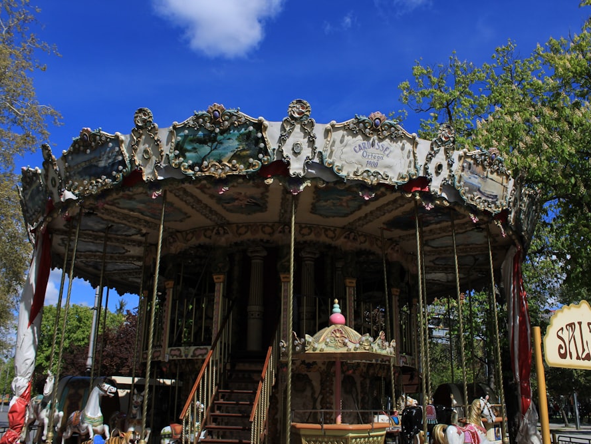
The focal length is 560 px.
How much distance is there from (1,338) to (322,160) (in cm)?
2073

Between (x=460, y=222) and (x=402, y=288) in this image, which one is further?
(x=402, y=288)

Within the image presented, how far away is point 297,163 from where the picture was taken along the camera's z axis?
9.35m

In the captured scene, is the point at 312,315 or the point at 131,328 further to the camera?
the point at 131,328

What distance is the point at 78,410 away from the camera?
12496 millimetres

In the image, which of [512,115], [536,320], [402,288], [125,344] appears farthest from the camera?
[125,344]

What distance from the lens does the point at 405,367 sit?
1396cm

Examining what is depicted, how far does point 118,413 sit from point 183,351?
183 centimetres

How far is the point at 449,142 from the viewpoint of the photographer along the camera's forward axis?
1000cm

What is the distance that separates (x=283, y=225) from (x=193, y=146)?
13.7 ft

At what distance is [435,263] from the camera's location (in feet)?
54.3

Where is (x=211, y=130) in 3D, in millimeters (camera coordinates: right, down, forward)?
(-1398, -1534, 9359)

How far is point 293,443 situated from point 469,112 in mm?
16630

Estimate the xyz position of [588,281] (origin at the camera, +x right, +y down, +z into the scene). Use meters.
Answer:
(7.62, 1.55, 14.30)

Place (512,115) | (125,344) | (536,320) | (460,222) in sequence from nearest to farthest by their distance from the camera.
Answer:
1. (460,222)
2. (512,115)
3. (536,320)
4. (125,344)

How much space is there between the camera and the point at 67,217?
11.6 m

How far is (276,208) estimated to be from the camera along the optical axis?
40.0 ft

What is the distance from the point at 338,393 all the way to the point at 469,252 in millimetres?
7367

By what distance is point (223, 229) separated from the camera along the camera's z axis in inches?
527

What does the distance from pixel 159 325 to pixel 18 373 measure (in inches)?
171

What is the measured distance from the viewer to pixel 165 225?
13.7 meters

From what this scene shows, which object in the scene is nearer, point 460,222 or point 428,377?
point 428,377

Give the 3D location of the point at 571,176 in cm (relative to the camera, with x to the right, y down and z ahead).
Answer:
(711, -118, 1420)
